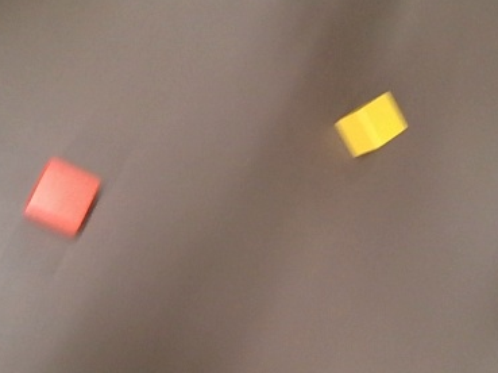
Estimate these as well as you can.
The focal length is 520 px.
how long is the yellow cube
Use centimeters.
7.1 cm.

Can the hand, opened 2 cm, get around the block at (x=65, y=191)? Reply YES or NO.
NO.

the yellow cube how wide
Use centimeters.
4.9 cm.

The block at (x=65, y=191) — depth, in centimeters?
47.6 cm.

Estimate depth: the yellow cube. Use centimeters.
60.4 cm.

